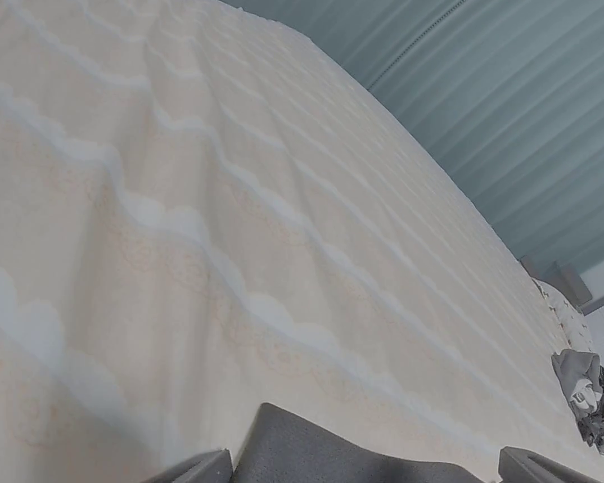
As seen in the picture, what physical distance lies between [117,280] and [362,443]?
13.0 cm

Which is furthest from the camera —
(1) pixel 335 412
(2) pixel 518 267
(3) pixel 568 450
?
(2) pixel 518 267

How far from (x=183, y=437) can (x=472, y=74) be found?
5.192ft

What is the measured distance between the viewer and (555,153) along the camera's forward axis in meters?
1.151

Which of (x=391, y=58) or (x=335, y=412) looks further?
(x=391, y=58)

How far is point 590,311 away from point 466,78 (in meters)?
1.442

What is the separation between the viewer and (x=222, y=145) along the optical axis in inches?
8.17

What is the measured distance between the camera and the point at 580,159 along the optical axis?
3.627ft

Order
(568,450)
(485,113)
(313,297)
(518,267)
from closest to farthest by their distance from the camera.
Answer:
1. (313,297)
2. (568,450)
3. (518,267)
4. (485,113)

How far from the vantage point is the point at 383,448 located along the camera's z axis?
0.120 meters

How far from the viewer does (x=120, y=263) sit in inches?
4.27

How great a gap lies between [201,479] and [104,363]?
0.048 meters

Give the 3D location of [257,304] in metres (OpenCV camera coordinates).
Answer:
(-0.022, 0.029, 0.139)

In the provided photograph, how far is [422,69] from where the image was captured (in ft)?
3.996

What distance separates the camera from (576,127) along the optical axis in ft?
3.436

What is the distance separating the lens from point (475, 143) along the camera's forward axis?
1288 mm

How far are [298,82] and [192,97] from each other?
0.971ft

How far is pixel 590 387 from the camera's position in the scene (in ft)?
1.376

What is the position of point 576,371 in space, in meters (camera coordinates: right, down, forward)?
(0.667, 0.286, 0.462)

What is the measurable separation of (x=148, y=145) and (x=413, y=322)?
219 millimetres

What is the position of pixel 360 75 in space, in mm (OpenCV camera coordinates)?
(240, -795, 1315)

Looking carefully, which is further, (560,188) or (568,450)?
(560,188)

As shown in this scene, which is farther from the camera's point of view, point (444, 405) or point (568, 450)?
point (568, 450)
